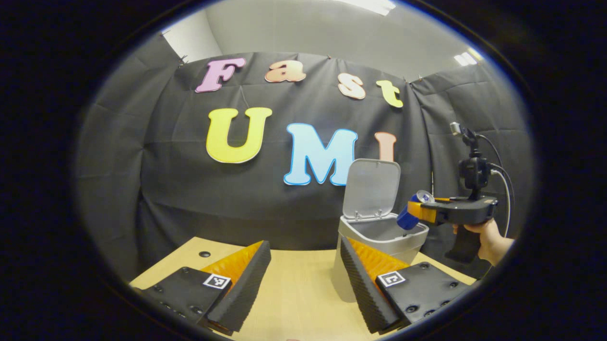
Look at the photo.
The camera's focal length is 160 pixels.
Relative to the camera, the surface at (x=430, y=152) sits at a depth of 90.3cm.
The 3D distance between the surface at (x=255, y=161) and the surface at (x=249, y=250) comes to 66.0cm.
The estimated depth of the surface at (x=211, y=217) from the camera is 67.6cm.
